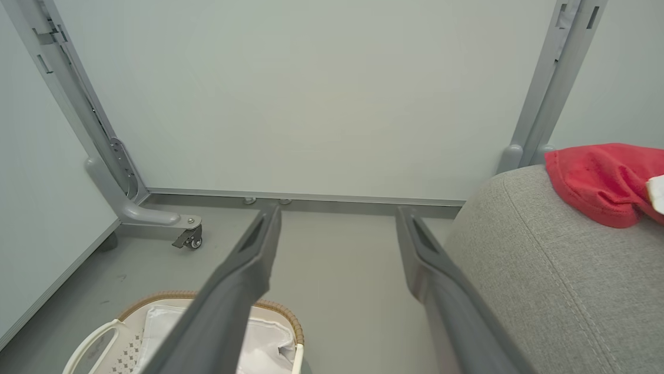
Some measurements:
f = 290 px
Estimate the camera's range to the surface at 42,341. Report lengths in centimetres. Reply in plain English. Depth: 54.2 cm.
Camera-to-surface at 155,76 range? Report lengths in centimetres. Reply in plain English. Somewhere near 62.0 cm.
Depth estimate for the surface at 150,339, please. Report lengths in centimetres. Reply in plain English. 44.9 cm or so.
Which is farther out, the surface at 125,106 or the surface at 458,19? Reply in plain English. The surface at 125,106 is further away.
What's the depth of the surface at 177,45 in this frame? Report lengths in centimetres. Reply in plain English. The surface at 177,45 sits about 57.6 cm away.
What's the 3D distance the surface at 177,45 to the surface at 150,339? Report lengths in centimetres. Reply in plain English. ~55.0 cm
In three-dimensional space, how far apart are the surface at 155,76 and the surface at 458,19? Report lengths in centimetres. Reply in plain English. It's about 62.4 cm.
Estimate the distance that separates the surface at 414,93 and the surface at 42,341. Report lengths in centimetres. Reply in plain English. The distance is about 90.9 cm.
